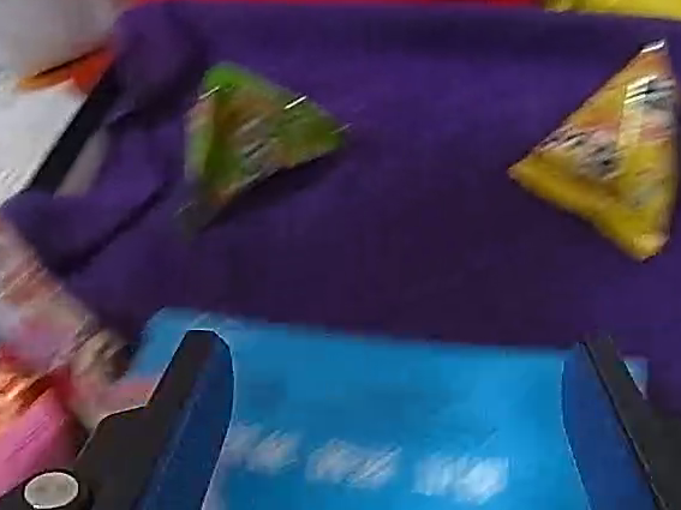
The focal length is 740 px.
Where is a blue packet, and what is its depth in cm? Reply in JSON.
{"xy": [408, 497], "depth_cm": 17.9}
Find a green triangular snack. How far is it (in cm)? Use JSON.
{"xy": [252, 147], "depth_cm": 30.7}
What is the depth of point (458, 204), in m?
0.32
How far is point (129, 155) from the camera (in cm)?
35.3
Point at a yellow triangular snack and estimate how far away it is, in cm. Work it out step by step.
Location: (613, 149)
Edges: (581, 102), (675, 205)
Apparent size = √((675 - 581)² + (205 - 102)²) = 139 px
True size ≈ 6.1 cm
Depth = focal length · true size / apparent size = 740 · 6.1 / 139 = 32.5 cm
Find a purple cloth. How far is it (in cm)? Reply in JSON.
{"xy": [457, 233], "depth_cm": 31.3}
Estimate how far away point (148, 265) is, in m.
0.31
